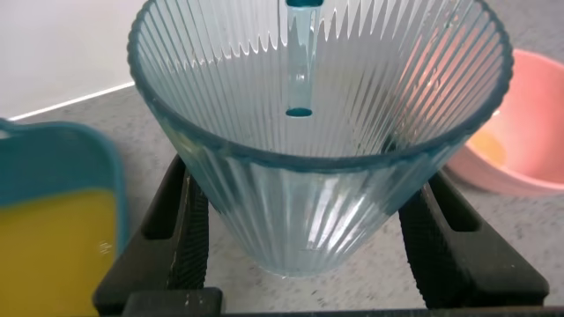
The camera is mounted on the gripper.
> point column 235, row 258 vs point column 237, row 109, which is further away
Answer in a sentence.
Of point column 235, row 258 and point column 237, row 109, the more remote from the camera is point column 235, row 258.
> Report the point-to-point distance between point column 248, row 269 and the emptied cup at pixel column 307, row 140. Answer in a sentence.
The distance of point column 248, row 269 from the emptied cup at pixel column 307, row 140 is about 14.6 cm.
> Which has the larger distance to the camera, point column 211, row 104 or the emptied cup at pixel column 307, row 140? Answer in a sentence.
When point column 211, row 104 and the emptied cup at pixel column 307, row 140 are compared by camera distance, the farther is the emptied cup at pixel column 307, row 140.
